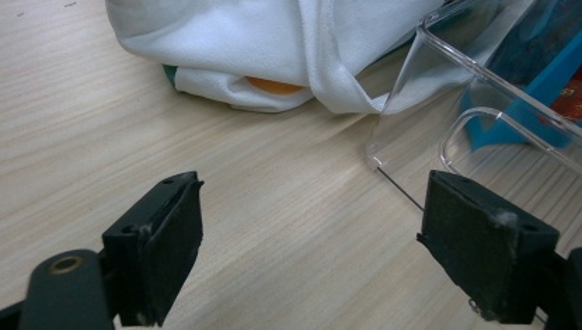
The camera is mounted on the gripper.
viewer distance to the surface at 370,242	14.5cm
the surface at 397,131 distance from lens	14.8cm
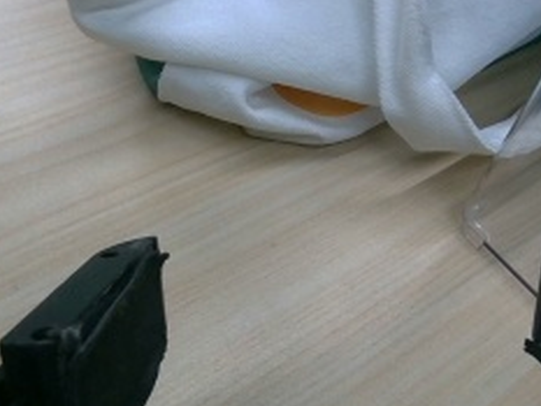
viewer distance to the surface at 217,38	16.6cm
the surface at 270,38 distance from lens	16.8cm
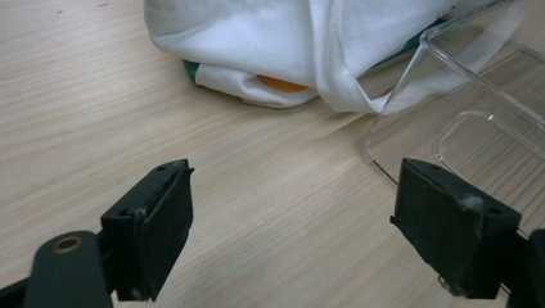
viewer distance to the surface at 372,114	20.2cm
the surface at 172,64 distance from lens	20.8cm
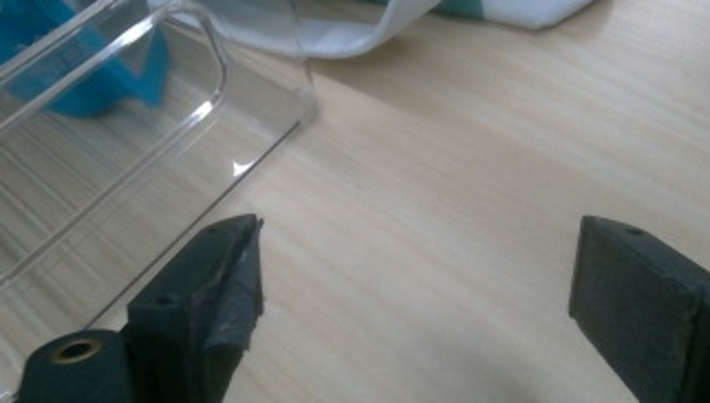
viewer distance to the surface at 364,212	16.1cm
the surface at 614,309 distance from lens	8.2cm
